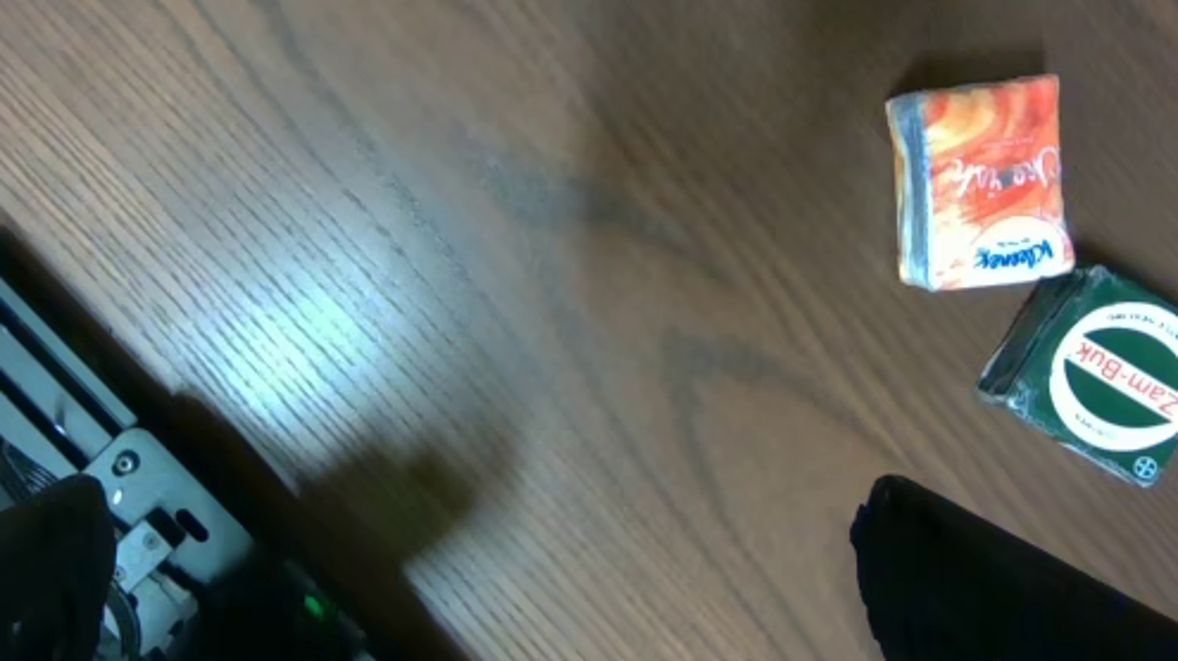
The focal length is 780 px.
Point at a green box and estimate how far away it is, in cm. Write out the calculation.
Position in the image: (1107, 367)
Edges: (1062, 444), (1151, 294)
Size in the image = √((1151 - 1062)² + (444 - 294)²) = 174 px
Physical size ≈ 6.3 cm
Distance from the camera = focal length × physical size / size in the image = 780 × 6.3 / 174 = 28.2 cm
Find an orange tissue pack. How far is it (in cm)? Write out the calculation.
Position in the image: (976, 131)
Edges: (971, 87), (988, 284)
Size in the image = √((988 - 971)² + (284 - 87)²) = 198 px
Physical size ≈ 7.1 cm
Distance from the camera = focal length × physical size / size in the image = 780 × 7.1 / 198 = 28.0 cm
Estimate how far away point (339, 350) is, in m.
0.32
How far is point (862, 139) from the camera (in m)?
0.30
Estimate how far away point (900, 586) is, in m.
0.09
